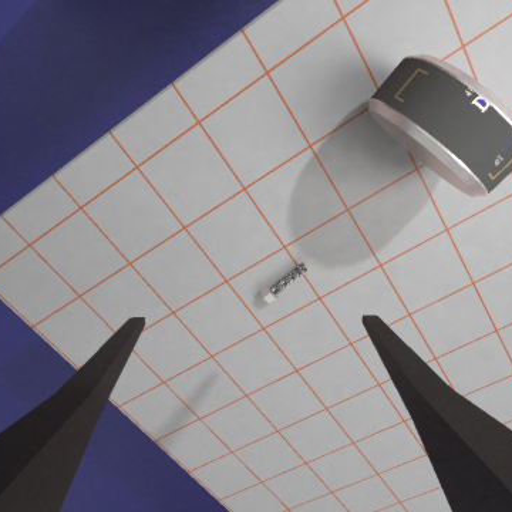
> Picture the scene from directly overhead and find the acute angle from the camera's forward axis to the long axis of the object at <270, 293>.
Roughly 46°
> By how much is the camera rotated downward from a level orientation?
Roughly 65°
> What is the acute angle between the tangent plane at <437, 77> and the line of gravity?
Roughly 41°
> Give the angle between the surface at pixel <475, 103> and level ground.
Roughly 19°
